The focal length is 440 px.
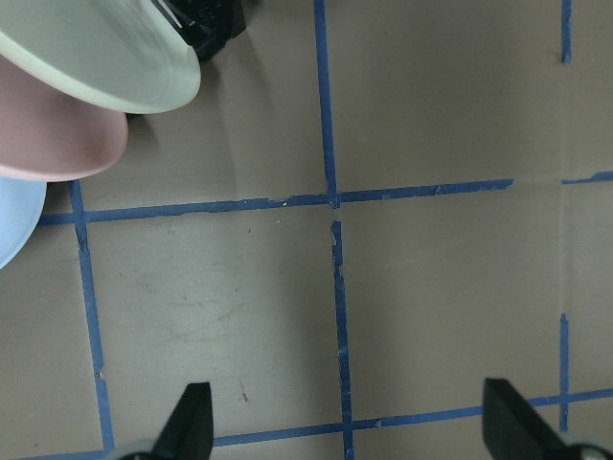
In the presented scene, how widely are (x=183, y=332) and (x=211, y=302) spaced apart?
40 mm

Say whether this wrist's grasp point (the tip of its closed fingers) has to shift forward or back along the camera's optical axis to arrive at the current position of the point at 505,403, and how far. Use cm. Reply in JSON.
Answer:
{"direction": "back", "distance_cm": 3.2}

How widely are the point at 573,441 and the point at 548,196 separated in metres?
0.281

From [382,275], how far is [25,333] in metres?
0.351

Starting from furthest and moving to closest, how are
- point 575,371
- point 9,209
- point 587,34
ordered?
point 575,371 → point 587,34 → point 9,209

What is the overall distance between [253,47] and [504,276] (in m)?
0.339

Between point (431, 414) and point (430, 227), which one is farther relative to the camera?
point (431, 414)

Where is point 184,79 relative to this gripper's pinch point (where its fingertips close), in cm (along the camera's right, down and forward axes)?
(-10.6, -17.1, 17.1)

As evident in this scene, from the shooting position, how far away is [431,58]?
0.426 metres

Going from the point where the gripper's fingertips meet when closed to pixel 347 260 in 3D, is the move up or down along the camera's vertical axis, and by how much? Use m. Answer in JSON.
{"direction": "up", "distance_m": 0.028}

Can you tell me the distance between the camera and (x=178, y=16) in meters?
0.361

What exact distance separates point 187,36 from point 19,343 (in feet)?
1.072

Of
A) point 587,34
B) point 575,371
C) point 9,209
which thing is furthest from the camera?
point 575,371

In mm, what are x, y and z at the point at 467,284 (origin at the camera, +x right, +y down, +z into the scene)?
(163, 57, 458)

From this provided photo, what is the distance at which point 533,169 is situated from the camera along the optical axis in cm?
44.9

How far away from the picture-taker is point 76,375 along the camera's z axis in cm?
43.2

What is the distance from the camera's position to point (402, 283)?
0.451 m

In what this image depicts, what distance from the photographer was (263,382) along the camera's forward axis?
17.78 inches

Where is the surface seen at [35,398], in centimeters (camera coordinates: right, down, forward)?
(-26.8, 16.5, 43.1)

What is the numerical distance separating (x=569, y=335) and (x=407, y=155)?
268 millimetres

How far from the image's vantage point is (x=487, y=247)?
455 millimetres

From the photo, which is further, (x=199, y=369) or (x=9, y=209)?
(x=199, y=369)

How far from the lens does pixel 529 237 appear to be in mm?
459

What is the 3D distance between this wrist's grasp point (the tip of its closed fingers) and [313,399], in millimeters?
321

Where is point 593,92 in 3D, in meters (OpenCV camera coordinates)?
(0.287, -0.139, 0.448)

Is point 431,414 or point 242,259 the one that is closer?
point 242,259

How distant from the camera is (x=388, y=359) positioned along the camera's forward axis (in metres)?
0.461
